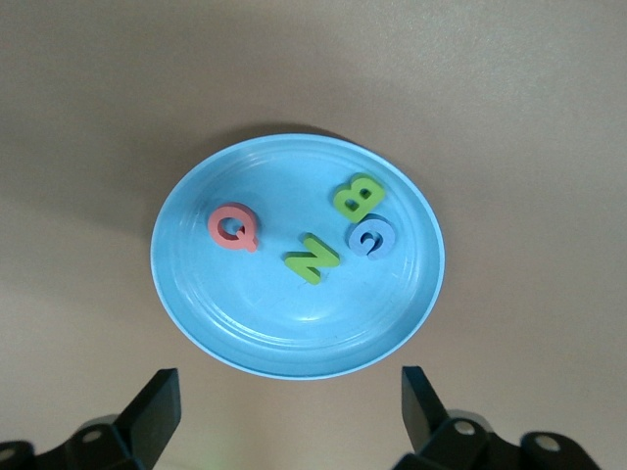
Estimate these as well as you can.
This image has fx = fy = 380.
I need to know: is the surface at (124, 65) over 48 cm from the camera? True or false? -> false
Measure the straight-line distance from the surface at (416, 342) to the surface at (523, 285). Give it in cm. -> roughly 9.6 cm
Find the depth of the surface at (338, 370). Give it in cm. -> roughly 30.0 cm
